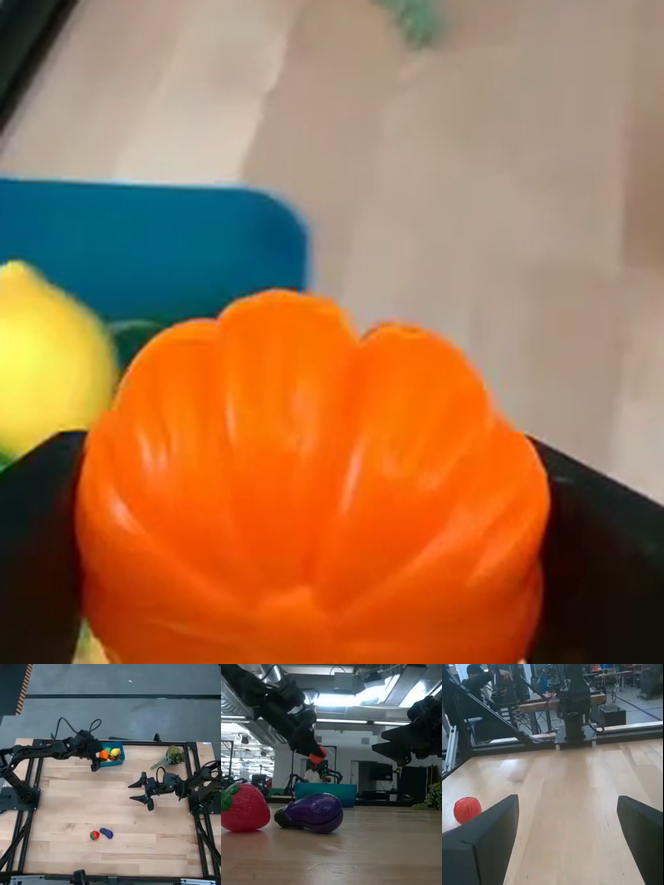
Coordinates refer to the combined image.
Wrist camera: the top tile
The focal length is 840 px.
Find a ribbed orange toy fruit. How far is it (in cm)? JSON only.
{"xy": [311, 530], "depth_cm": 7.4}
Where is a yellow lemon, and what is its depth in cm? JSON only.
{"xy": [29, 358], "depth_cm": 22.0}
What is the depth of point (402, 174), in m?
0.319
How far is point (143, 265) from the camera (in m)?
0.249
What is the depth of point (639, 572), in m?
0.070
